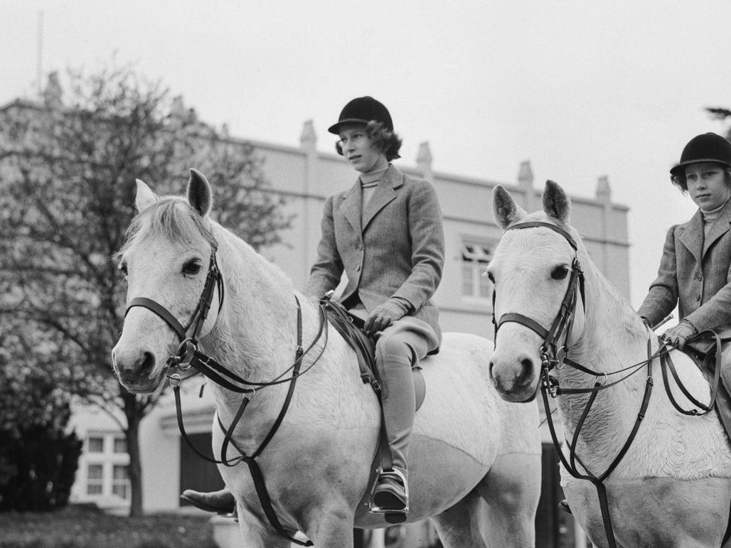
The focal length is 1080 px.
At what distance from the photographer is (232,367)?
5481 mm

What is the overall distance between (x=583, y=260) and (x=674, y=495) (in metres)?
1.14

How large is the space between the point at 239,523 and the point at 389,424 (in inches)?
37.4

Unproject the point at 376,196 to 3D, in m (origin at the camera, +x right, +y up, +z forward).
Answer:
(0.07, 0.48, 6.71)

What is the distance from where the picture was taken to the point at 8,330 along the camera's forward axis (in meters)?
26.9

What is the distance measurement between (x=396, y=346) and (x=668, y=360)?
1.52 metres

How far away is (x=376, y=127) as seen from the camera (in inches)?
264

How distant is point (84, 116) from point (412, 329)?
22.6 meters

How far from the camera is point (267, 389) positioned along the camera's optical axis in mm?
5545

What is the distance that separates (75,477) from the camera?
28051 mm

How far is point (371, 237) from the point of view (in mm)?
6683

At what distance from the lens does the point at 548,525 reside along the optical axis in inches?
1380

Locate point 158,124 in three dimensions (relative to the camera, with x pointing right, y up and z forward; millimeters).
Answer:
(-5219, 3798, 27688)

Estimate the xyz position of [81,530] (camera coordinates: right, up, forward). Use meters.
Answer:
(-6.16, -5.58, 23.96)

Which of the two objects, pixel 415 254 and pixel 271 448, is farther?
pixel 415 254

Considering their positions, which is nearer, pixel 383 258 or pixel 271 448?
pixel 271 448

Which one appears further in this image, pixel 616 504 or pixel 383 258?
pixel 383 258

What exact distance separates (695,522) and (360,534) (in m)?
27.1

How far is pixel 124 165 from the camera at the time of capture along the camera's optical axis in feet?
87.9

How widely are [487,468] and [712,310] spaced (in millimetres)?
1890

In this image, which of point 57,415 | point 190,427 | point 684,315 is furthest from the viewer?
point 190,427

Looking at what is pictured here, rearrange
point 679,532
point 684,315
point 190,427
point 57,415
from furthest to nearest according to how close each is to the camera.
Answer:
point 190,427 → point 57,415 → point 684,315 → point 679,532

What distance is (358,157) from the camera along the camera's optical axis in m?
6.78
